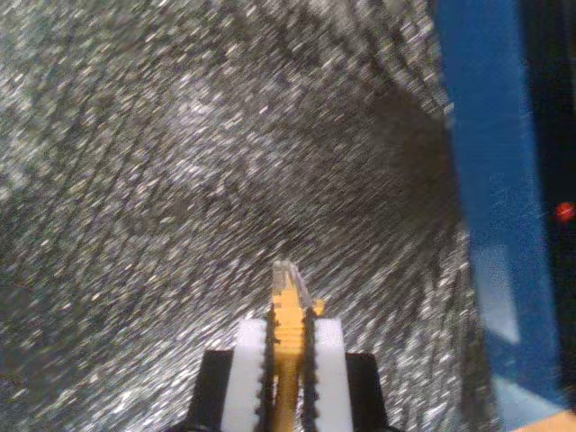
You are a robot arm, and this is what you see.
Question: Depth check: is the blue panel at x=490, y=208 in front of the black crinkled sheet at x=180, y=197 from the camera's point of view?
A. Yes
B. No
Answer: B

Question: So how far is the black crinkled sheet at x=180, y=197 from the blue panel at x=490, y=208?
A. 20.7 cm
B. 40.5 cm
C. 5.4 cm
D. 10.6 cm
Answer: A

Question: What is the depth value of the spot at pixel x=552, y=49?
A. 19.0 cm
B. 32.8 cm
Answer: B

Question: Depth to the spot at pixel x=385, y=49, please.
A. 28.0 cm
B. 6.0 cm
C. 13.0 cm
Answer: A

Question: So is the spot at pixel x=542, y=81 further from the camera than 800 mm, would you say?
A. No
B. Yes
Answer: A

